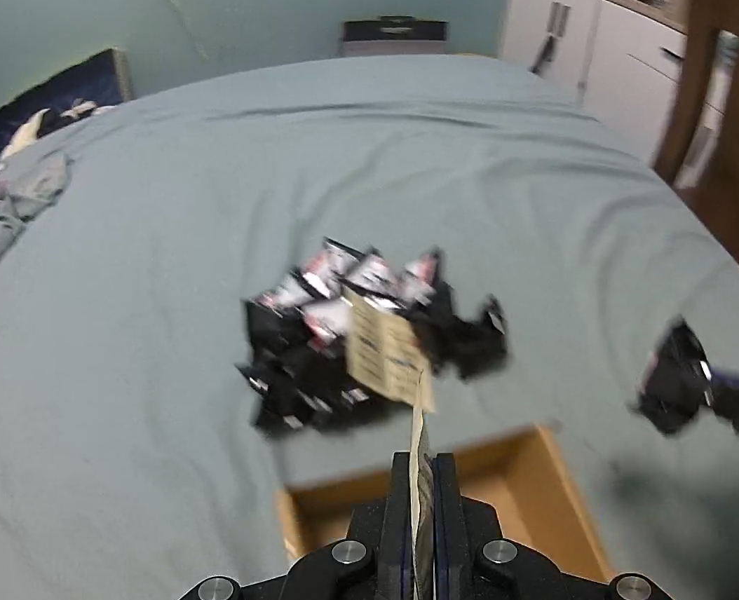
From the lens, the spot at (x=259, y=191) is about 53 cm away.
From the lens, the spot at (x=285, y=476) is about 30 cm away.
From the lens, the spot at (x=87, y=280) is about 44 cm away.
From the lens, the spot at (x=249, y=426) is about 32 cm away.
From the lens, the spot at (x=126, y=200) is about 54 cm away.
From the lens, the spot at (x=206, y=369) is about 36 cm away.
